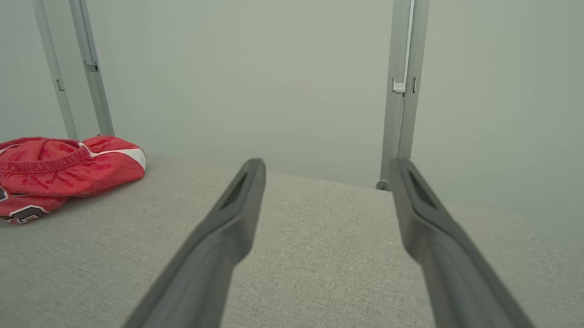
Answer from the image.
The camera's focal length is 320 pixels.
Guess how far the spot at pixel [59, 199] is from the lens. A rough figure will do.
461mm.
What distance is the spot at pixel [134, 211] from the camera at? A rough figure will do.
457mm.
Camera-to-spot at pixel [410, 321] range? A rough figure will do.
272mm.
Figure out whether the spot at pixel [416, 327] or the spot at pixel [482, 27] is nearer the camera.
The spot at pixel [416, 327].
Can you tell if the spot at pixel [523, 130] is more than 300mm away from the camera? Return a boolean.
True
